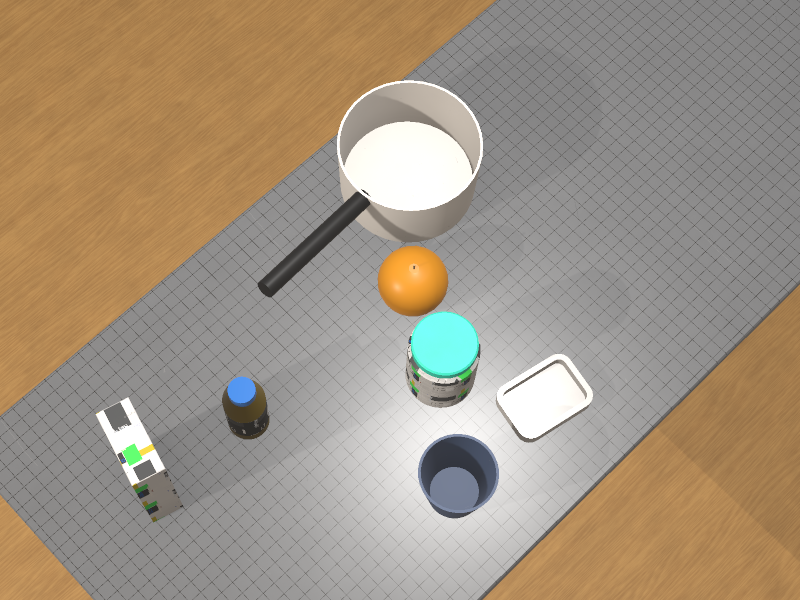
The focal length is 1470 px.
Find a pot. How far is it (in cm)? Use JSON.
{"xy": [397, 168], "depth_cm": 179.3}
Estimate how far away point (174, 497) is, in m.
1.588
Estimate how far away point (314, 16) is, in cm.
273.1
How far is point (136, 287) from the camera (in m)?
2.523
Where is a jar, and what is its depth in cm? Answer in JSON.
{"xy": [442, 359], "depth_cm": 158.7}
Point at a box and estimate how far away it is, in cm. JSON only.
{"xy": [139, 459], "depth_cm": 148.8}
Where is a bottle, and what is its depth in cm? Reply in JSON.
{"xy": [246, 408], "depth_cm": 158.6}
